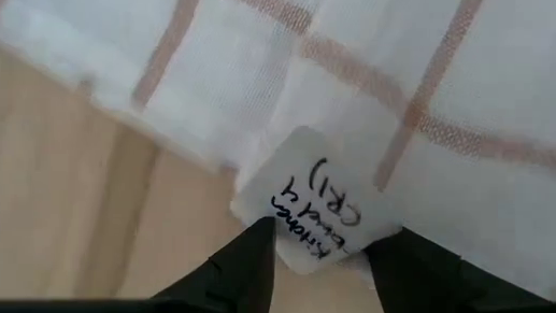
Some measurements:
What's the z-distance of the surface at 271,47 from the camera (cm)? Maybe 11.9 centimeters.
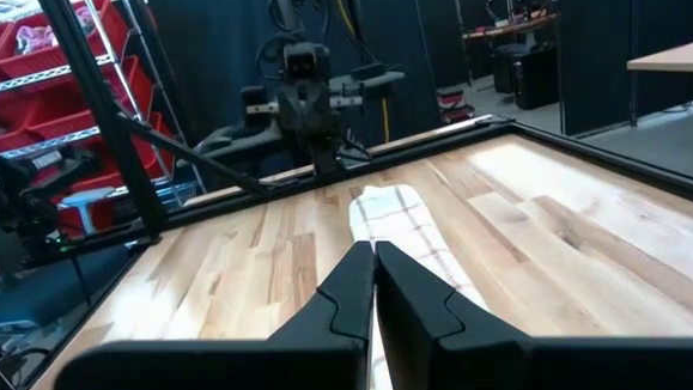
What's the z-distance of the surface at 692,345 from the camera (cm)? Maybe 3.5 centimeters.
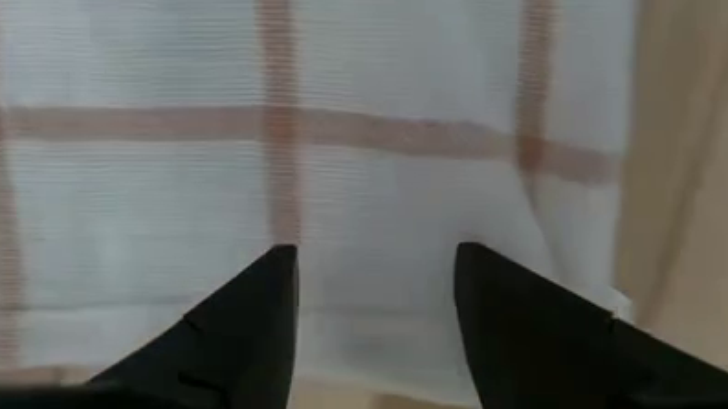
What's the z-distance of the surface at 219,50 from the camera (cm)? Maybe 11.7 centimeters.
